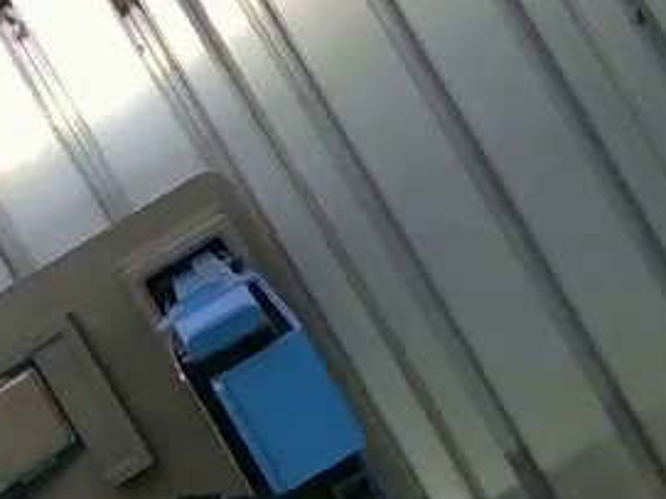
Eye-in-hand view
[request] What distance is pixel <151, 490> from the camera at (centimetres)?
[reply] 33.9 cm.
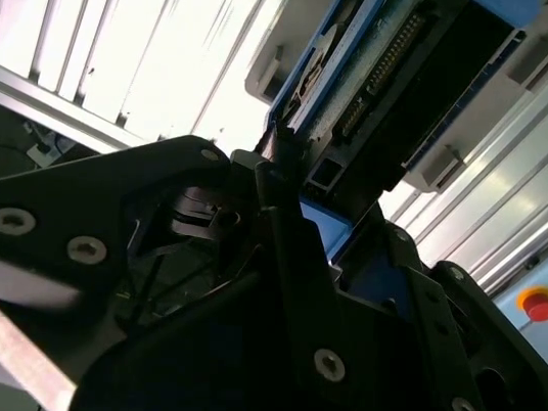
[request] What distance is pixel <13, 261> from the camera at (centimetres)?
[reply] 6.2 cm.
